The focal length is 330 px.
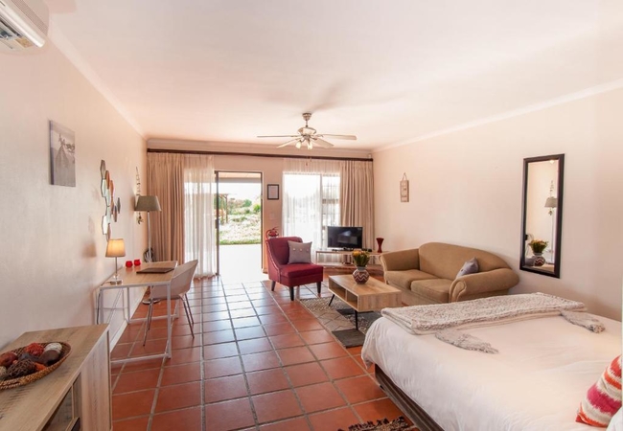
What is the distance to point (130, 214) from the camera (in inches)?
176

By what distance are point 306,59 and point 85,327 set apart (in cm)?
239

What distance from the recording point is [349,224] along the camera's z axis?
7.14m

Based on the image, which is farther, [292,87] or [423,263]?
[423,263]

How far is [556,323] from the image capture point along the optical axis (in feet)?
8.35

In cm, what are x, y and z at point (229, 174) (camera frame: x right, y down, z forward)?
(-184, -91, 735)

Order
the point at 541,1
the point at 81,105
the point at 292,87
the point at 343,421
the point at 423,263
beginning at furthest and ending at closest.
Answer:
the point at 423,263 → the point at 292,87 → the point at 81,105 → the point at 343,421 → the point at 541,1

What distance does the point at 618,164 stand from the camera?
2980 mm

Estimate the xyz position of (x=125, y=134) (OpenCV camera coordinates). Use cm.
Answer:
(-239, -104, 420)

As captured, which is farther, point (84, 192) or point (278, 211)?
point (278, 211)

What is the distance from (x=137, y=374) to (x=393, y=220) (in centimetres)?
503

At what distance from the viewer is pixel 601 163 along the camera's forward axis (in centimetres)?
311

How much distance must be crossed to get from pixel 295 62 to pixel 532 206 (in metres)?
3.10

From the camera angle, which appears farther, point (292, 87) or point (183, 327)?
point (183, 327)

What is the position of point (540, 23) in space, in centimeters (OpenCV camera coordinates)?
(144, -121, 206)

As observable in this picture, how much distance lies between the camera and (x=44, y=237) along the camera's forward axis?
199 cm

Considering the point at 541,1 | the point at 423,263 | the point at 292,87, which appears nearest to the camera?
the point at 541,1

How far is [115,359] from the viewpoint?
305cm

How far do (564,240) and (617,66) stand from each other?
5.50ft

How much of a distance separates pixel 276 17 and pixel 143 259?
467cm

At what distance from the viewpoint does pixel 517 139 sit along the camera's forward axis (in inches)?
156

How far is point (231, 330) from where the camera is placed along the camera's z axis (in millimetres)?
3756

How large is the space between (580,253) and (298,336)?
3.02m
